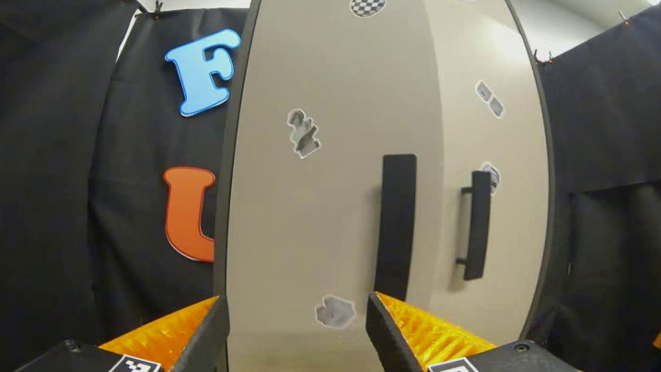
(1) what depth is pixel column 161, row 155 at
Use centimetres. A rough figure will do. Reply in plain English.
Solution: Roughly 81 centimeters.
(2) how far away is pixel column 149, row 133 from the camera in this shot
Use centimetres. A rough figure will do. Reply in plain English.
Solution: Roughly 80 centimeters from the viewpoint.
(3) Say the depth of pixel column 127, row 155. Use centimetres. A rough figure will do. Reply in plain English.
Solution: That's 75 centimeters.
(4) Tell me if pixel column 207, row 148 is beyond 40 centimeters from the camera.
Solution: yes
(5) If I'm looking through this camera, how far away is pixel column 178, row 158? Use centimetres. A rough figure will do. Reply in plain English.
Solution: 83 centimeters or so.
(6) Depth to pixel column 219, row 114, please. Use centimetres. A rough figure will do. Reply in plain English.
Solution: Roughly 90 centimeters from the viewpoint.
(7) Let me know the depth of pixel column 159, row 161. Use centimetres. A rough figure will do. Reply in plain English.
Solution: Maybe 80 centimeters.
